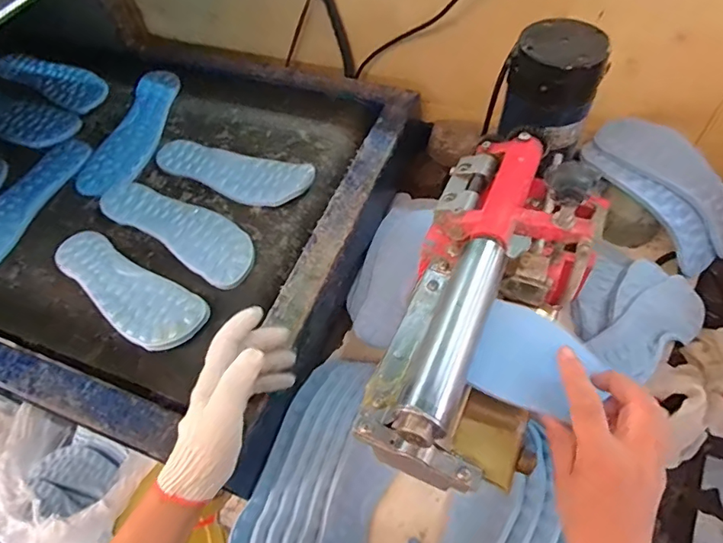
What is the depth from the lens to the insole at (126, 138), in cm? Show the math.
Opposite edges: (175, 73), (93, 197)
Real span parallel to the image plane: about 22.3 cm
Span in the image = sqrt((175 - 93)^2 + (197 - 73)^2) = 149 px
Focal length: about 490 px
Distance from the camera = focal length * real span / span in the image = 490 * 22.3 / 149 = 73.3 cm
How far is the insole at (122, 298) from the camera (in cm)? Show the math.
Opposite edges: (56, 249), (193, 336)
Real span parallel to the image plane: about 18.8 cm
Span in the image = sqrt((193 - 56)^2 + (336 - 249)^2) = 162 px
Distance from the camera = focal length * real span / span in the image = 490 * 18.8 / 162 = 56.9 cm
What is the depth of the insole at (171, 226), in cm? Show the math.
Opposite edges: (113, 187), (246, 276)
Real span parallel to the image plane: about 20.4 cm
Span in the image = sqrt((246 - 113)^2 + (276 - 187)^2) = 160 px
Distance from the camera = focal length * real span / span in the image = 490 * 20.4 / 160 = 62.5 cm
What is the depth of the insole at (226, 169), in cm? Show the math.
Opposite edges: (155, 155), (312, 184)
Real span parallel to the image plane: about 21.9 cm
Span in the image = sqrt((312 - 155)^2 + (184 - 155)^2) = 160 px
Distance from the camera = focal length * real span / span in the image = 490 * 21.9 / 160 = 67.1 cm
